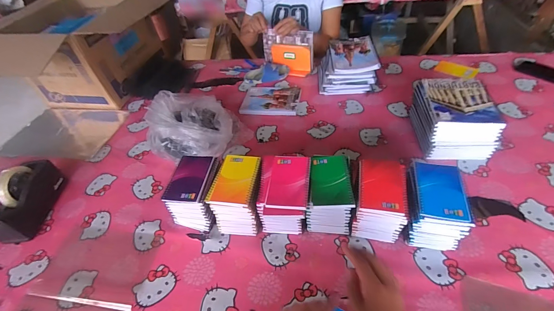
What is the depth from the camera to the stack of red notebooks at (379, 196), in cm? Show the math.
Edge pixels: (380, 160), (380, 241)
Real span parallel to the image plane ≈ 17.5 cm
Span in pixels = 241 - 160 = 81 px
Focal length ≈ 280 px
Depth = focal length * real span / span in pixels = 280 * 17.5 / 81 = 60.5 cm
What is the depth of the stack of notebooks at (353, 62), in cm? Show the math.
Edge pixels: (319, 67), (380, 67)
Real span parallel to the image plane ≈ 22.2 cm
Span in pixels = 380 - 319 = 61 px
Depth = focal length * real span / span in pixels = 280 * 22.2 / 61 = 101.9 cm
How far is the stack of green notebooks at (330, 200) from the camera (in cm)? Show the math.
Edge pixels: (334, 155), (328, 233)
Real span parallel to the image plane ≈ 17.5 cm
Span in pixels = sqrt((334 - 328)^2 + (233 - 155)^2) = 78 px
Depth = focal length * real span / span in pixels = 280 * 17.5 / 78 = 62.8 cm
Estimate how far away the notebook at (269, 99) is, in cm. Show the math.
Edge pixels: (242, 101), (299, 101)
Real span parallel to the image plane ≈ 20.2 cm
Span in pixels = 299 - 242 = 57 px
Depth = focal length * real span / span in pixels = 280 * 20.2 / 57 = 99.2 cm
